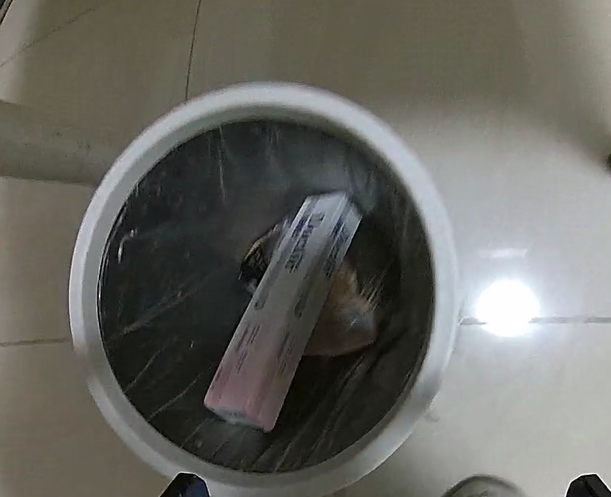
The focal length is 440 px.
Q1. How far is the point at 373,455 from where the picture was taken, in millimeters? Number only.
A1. 187

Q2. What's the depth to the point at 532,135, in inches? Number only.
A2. 16.2

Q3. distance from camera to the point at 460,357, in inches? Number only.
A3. 16.2

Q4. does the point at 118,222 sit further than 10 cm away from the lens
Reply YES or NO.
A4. YES

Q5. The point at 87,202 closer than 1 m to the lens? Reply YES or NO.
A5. YES

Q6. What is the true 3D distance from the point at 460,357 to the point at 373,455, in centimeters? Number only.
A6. 25.6

